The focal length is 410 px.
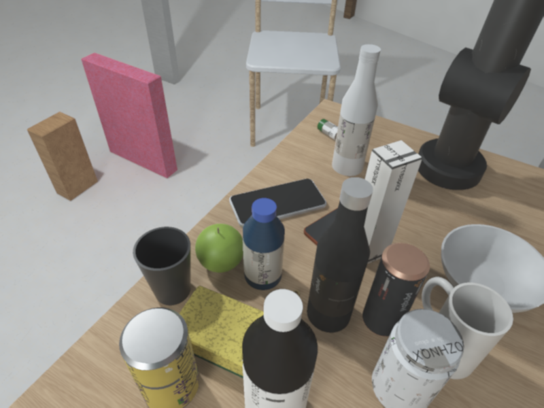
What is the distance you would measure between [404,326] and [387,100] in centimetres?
237.6

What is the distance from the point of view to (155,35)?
8.131ft

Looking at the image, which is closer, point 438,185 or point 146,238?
point 146,238

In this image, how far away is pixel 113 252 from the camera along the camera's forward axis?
1.666 metres

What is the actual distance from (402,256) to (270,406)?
0.700 feet

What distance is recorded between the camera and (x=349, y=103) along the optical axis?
0.675 meters

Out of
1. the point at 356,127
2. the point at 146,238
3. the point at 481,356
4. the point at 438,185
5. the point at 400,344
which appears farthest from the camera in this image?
the point at 438,185

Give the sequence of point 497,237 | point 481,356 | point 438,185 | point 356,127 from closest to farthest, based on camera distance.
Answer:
point 481,356 < point 497,237 < point 356,127 < point 438,185

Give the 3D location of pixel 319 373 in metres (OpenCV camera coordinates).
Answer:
(0.059, 0.207, 0.500)

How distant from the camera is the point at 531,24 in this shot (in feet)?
1.881

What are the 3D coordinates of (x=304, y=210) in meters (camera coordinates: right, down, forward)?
(0.056, 0.011, 0.690)

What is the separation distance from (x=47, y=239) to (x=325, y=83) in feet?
5.311

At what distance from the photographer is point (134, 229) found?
5.769 ft

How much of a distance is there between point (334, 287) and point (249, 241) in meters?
0.121

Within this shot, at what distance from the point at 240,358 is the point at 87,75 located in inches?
68.43

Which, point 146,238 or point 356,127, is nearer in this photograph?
point 146,238

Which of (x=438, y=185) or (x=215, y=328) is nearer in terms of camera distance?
(x=215, y=328)

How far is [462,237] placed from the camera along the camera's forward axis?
2.050 feet

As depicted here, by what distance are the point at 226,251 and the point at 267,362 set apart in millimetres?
242

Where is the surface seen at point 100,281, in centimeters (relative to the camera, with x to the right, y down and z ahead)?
(-65.4, 29.5, 156.7)

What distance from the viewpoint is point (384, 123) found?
898 millimetres

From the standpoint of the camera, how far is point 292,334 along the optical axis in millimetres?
328

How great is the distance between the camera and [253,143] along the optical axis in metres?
2.187
